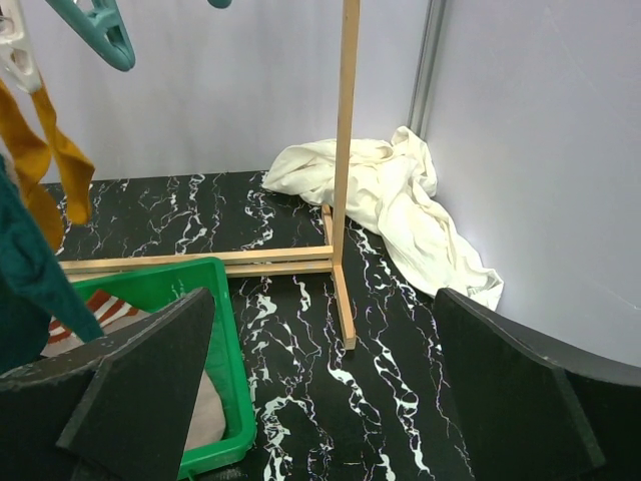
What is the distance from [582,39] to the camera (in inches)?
14.70

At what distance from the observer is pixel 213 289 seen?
51.2 cm

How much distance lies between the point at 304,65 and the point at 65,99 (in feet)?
1.322

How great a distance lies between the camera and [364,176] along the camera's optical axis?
0.645m

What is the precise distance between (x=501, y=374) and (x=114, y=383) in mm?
86

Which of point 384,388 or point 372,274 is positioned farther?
point 372,274

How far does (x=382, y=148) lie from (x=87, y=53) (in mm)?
496

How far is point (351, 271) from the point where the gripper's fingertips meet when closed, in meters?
0.428

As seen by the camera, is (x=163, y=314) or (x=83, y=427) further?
(x=163, y=314)

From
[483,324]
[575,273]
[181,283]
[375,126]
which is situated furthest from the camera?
[375,126]

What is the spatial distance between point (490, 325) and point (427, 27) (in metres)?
0.679

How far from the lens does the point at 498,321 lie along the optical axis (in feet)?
0.339

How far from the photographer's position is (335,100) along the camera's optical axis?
717mm

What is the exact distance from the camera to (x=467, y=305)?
117mm

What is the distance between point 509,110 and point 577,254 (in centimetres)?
20.2

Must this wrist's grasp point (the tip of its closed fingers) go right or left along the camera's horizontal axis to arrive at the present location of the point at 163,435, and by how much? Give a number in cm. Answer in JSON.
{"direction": "left", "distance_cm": 4.1}

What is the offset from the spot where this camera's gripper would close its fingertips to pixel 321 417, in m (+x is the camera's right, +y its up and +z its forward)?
(-0.002, -0.161, 0.260)

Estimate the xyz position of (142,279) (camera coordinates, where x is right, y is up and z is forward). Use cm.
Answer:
(-22.1, -4.2, 47.5)

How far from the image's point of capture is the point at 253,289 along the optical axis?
0.544 m

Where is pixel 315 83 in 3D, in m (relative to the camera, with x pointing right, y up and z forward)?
(-0.015, 0.285, 0.692)

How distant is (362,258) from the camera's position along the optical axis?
1.956 feet

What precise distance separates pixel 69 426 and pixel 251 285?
486 mm

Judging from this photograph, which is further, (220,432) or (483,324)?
(220,432)

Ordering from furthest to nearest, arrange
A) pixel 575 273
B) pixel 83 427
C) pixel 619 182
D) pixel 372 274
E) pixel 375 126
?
pixel 375 126, pixel 372 274, pixel 575 273, pixel 619 182, pixel 83 427

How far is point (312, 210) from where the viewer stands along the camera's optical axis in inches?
26.96

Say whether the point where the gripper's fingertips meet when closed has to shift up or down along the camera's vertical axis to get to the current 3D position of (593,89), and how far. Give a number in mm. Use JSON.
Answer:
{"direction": "up", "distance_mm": 166}

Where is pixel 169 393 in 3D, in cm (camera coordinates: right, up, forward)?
(-4.3, -4.1, 10.8)
